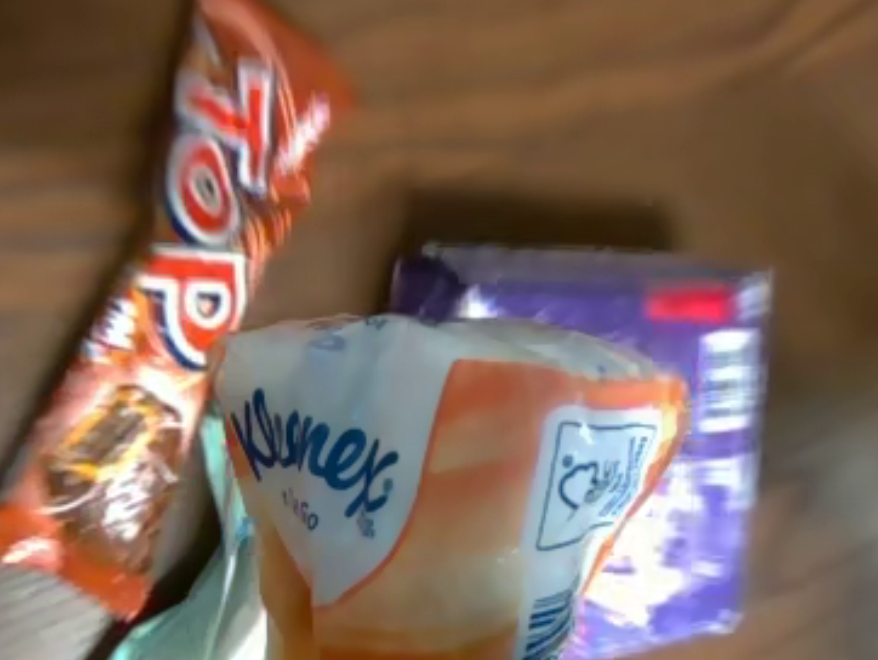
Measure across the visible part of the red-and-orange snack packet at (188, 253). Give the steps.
Real size ≈ 17.3 cm
Edges: (54, 570), (285, 26)
Size in the image = √((285 - 54)² + (570 - 26)²) = 591 px
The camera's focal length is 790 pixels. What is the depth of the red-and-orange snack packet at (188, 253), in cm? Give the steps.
Depth = focal length × real size / size in the image = 790 × 17.3 / 591 = 23.1 cm
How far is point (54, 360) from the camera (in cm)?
22.8
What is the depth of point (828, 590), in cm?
38.1
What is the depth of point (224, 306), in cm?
22.4
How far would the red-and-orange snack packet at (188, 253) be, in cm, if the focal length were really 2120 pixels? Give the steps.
Depth = focal length × real size / size in the image = 2120 × 17.3 / 591 = 62.1 cm
